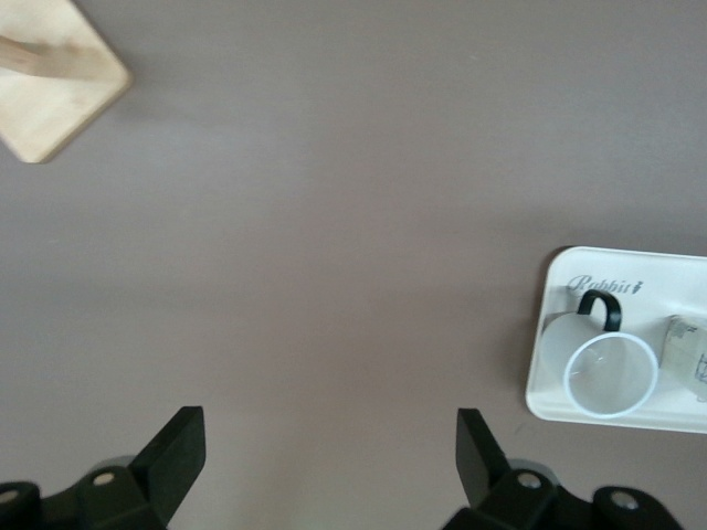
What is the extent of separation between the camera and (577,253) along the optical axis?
49.4 cm

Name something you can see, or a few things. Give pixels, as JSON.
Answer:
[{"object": "tray", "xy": [558, 399]}]

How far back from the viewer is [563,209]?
0.487 metres

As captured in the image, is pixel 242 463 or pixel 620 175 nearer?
pixel 620 175

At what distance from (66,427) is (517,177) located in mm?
656

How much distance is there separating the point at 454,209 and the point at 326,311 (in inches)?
7.64

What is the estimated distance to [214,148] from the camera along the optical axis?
485 mm

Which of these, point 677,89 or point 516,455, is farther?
point 516,455

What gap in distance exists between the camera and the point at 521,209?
48.8 centimetres

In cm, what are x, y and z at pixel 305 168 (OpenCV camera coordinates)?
(-5.9, -11.5, 48.7)

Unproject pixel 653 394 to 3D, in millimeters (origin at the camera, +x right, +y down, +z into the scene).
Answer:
(371, 156, 531)

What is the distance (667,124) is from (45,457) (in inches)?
34.48

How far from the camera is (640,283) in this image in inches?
19.68

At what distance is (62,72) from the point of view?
46.2cm

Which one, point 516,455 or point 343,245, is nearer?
point 343,245

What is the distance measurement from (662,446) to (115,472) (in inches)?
25.79

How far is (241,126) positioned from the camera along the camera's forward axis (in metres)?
0.479

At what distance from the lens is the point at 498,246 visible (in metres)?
0.499
